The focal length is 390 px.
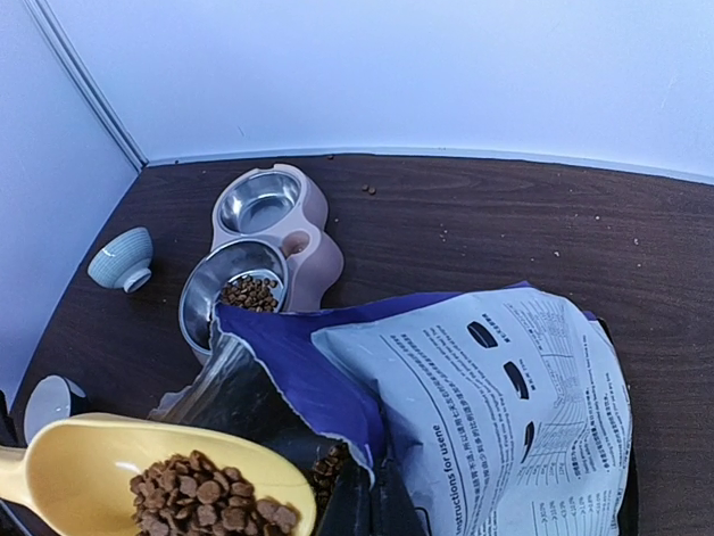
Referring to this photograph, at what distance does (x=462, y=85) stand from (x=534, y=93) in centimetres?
10.0

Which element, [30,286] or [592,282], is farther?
[30,286]

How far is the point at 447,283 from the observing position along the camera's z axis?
1.367 ft

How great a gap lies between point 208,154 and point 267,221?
0.292 metres

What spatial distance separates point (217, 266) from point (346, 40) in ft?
1.103

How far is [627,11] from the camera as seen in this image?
302mm

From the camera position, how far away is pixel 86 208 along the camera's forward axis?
0.652m

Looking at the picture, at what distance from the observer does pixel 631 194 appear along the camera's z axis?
0.427m

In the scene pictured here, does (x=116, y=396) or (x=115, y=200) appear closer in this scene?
(x=116, y=396)

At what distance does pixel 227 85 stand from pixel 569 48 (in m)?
0.507

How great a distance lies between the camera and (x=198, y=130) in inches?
25.67

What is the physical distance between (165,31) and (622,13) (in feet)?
2.120

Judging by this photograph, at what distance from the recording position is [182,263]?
52.9cm

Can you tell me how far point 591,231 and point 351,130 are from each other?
1.249 feet

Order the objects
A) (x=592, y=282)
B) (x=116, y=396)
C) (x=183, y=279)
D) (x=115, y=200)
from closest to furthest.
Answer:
(x=592, y=282), (x=116, y=396), (x=183, y=279), (x=115, y=200)

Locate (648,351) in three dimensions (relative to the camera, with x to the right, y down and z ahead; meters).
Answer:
(0.301, 0.086, 0.313)

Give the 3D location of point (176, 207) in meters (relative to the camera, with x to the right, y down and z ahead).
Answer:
(-0.312, -0.104, 0.613)

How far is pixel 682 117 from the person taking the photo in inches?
14.66

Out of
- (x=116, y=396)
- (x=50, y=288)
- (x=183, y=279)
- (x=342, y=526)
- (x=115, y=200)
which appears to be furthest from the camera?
(x=115, y=200)

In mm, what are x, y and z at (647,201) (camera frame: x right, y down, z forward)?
(393, -89, 414)

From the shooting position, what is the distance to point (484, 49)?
1.353 ft

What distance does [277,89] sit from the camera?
1.788 feet
